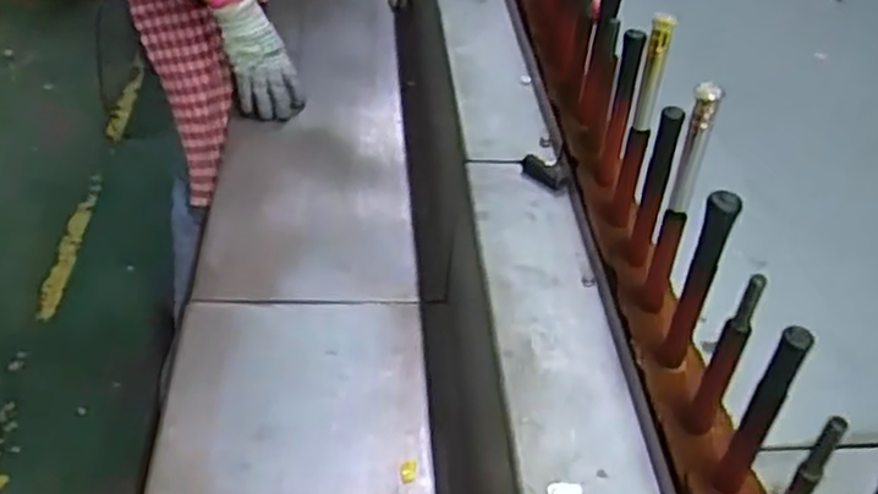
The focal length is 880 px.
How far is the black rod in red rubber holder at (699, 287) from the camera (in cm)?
57.4
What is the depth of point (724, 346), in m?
0.525
